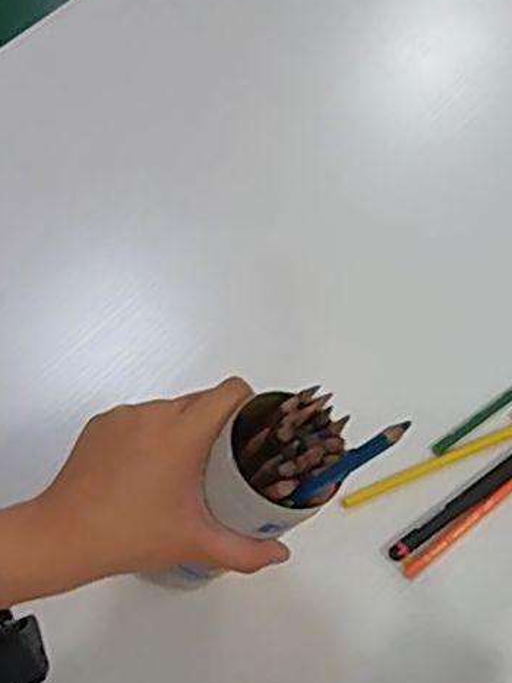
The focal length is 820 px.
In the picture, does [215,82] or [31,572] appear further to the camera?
[215,82]

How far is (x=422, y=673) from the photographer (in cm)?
51.0

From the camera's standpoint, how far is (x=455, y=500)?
1.815ft

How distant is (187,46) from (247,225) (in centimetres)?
16.7

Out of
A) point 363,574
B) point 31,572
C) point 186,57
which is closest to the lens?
point 31,572

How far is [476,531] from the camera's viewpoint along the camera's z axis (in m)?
0.548

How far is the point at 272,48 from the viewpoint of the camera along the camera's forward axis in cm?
75.7

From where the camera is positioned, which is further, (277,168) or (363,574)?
(277,168)

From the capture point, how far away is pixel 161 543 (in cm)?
39.3

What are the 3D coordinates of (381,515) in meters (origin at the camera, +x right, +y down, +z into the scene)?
(0.082, 0.115, 0.545)

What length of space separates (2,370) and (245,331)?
224 millimetres

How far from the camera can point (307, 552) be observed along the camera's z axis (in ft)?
1.740

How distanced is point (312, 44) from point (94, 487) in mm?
526

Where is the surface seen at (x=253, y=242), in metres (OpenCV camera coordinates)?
(-0.003, -0.091, 0.757)

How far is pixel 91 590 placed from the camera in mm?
498

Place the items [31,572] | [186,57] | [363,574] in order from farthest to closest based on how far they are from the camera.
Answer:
[186,57] → [363,574] → [31,572]

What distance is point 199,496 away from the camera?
1.313 ft

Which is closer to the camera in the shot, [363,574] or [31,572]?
[31,572]

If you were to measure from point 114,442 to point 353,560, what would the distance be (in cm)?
20.8

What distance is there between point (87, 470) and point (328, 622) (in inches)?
8.23

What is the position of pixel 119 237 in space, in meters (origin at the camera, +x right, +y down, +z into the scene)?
(-0.126, -0.094, 0.741)

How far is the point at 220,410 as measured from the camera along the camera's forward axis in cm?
40.1

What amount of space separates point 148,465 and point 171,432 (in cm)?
2.0
